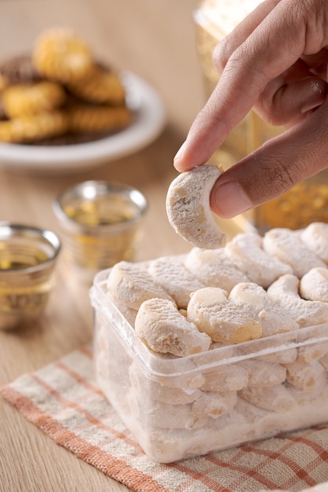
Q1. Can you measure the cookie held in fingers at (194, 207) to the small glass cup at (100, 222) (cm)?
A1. 24.1 cm

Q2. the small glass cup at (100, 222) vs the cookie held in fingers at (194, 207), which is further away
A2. The small glass cup

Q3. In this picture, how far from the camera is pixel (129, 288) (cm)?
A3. 60.4 cm

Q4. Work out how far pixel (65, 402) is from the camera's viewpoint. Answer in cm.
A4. 66.0 cm

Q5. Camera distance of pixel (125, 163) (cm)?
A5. 96.8 cm

